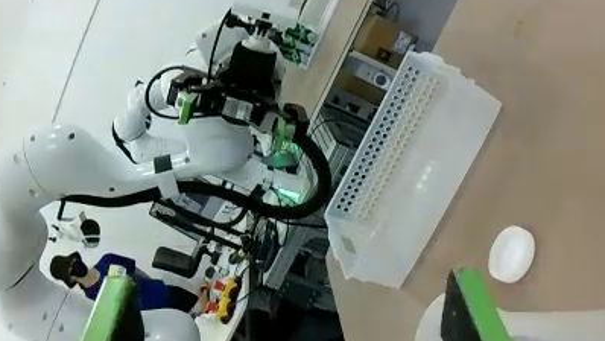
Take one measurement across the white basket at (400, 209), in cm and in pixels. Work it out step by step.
Real span ≈ 28.0 cm
Edges: (353, 276), (458, 72)
Span in the image = sqrt((458 - 353)^2 + (276 - 72)^2) = 229 px
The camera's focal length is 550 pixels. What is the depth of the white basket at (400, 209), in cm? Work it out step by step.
Depth = focal length * real span / span in the image = 550 * 28.0 / 229 = 67.2 cm
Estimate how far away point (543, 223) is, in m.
0.459
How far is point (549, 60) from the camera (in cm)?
55.1
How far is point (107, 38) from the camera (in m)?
4.423
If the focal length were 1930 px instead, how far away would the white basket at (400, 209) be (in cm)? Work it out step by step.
Depth = focal length * real span / span in the image = 1930 * 28.0 / 229 = 236.0 cm
